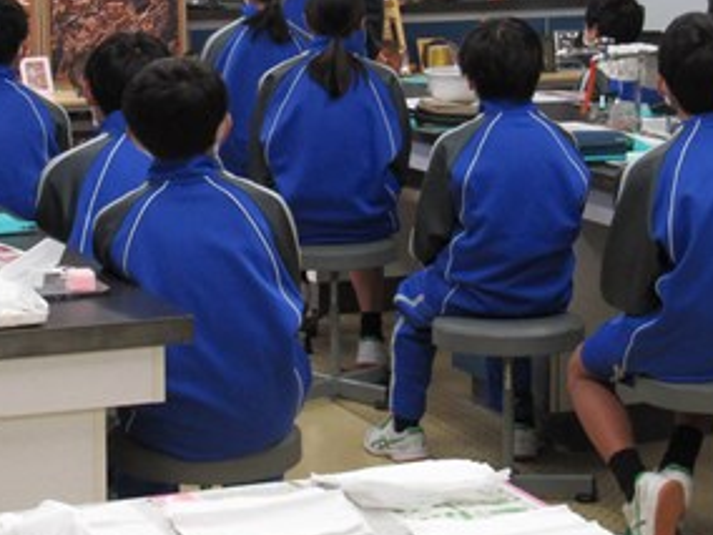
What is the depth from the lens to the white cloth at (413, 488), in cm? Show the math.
Opposite edges: (336, 490), (508, 469)
Physical size parallel to the image plane ≈ 20.8 cm
Apparent size = √((508 - 336)² + (490 - 469)²) = 173 px
Focal length ≈ 1960 px
Distance = focal length × physical size / apparent size = 1960 × 20.8 / 173 = 235.7 cm
